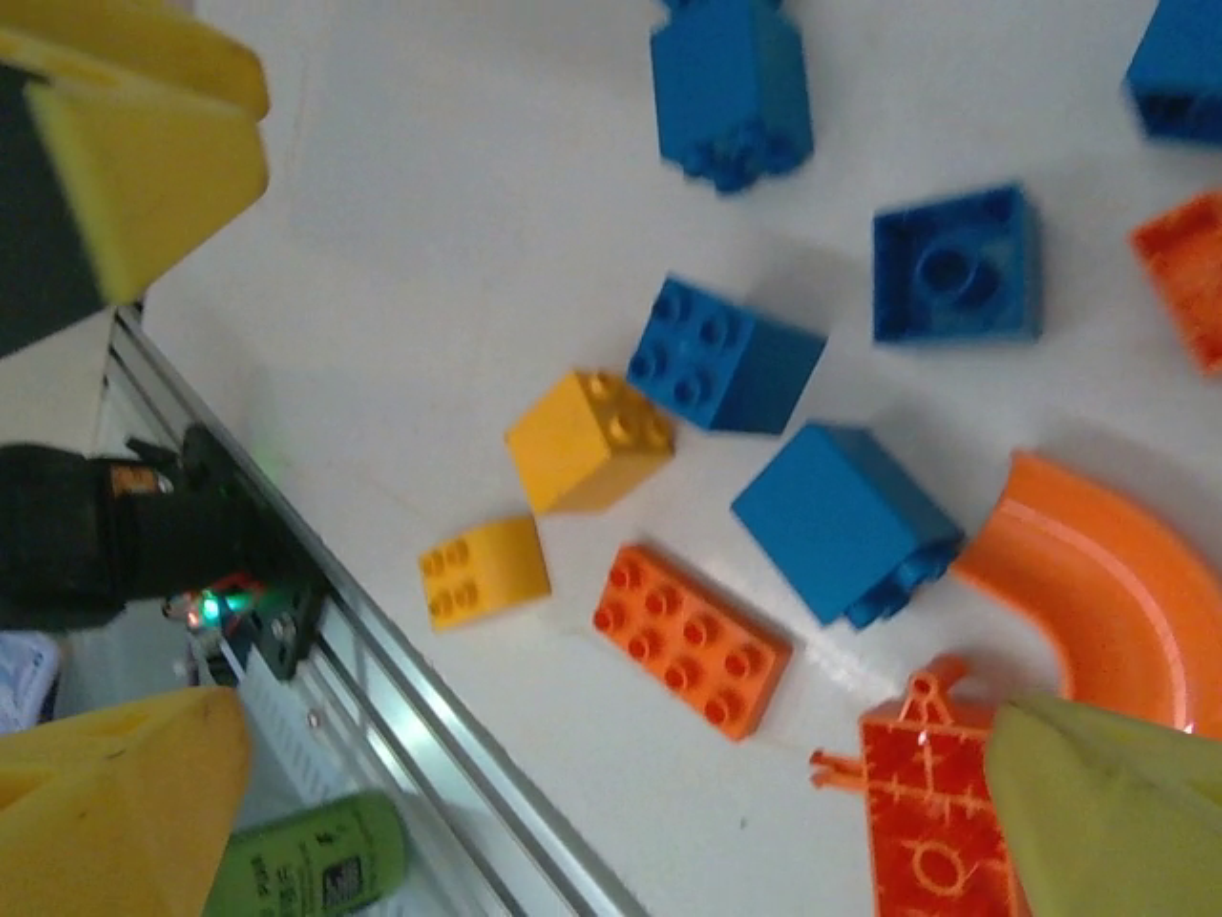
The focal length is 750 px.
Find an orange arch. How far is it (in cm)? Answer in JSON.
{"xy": [1127, 602], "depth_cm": 15.0}
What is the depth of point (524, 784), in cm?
28.9
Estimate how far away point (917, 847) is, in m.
0.167
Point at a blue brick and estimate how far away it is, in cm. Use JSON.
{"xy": [850, 530], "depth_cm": 17.0}
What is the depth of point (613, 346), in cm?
26.1
